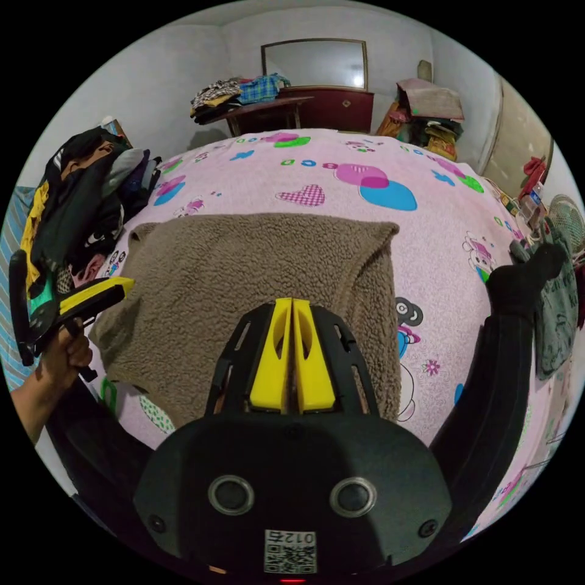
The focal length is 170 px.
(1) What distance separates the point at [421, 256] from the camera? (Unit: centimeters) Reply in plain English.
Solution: Measured from the camera, the point at [421, 256] is 22.9 cm away.
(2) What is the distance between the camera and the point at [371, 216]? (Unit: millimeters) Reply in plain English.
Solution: Looking through the camera, the point at [371, 216] is about 274 mm away.
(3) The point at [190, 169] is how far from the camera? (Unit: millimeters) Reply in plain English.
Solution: The z-distance from the camera to the point at [190, 169] is 517 mm.
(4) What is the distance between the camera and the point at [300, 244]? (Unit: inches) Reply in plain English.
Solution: Seen from the camera, the point at [300, 244] lies at a depth of 8.5 in.
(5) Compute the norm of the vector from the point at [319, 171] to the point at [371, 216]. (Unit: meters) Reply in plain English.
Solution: Between the point at [319, 171] and the point at [371, 216], the distance is 0.200 m.
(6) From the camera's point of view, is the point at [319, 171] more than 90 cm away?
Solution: No.
